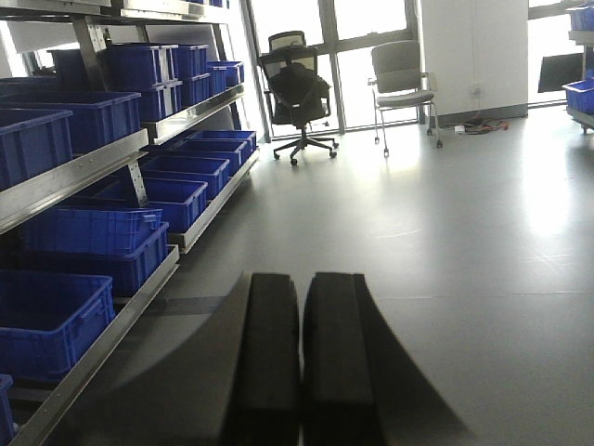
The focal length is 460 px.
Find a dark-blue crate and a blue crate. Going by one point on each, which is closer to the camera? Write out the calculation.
Dark-blue crate: pixel (54, 315), depth: about 155.5 cm
Blue crate: pixel (197, 87), depth: about 251.5 cm
Comparison: 155.5 < 251.5
Answer: dark-blue crate
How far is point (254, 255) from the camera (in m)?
2.33
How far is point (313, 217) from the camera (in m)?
2.68
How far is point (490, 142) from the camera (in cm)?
360.3
